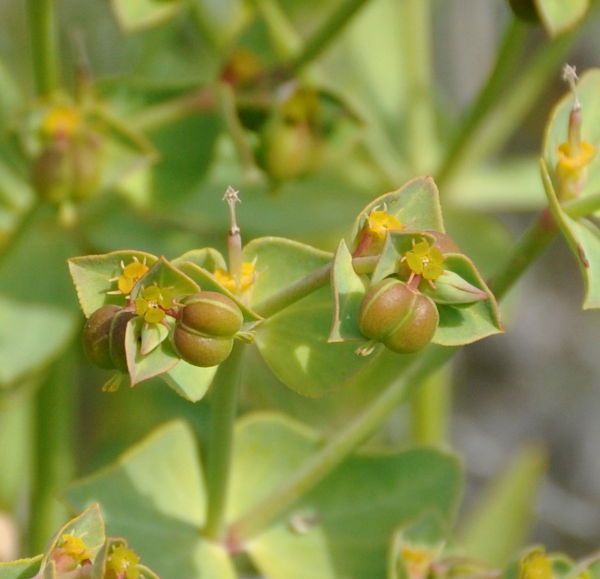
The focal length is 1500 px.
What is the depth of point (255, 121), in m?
0.113
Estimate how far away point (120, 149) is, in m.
0.109
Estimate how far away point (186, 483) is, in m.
0.102
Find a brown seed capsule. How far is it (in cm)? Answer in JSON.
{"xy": [397, 316], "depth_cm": 7.6}
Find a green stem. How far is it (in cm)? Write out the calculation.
Pixel: (338, 445)
Edges: (233, 543), (453, 348)
Apparent size = sqrt((453 - 233)**2 + (543 - 348)**2) = 294 px
Physical size ~ 1.9 cm
Distance = focal length * physical size / apparent size = 1500 * 1.9 / 294 = 9.7 cm
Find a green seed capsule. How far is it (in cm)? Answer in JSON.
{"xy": [211, 315], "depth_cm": 7.5}
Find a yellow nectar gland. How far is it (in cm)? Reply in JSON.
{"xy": [424, 262], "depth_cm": 7.8}
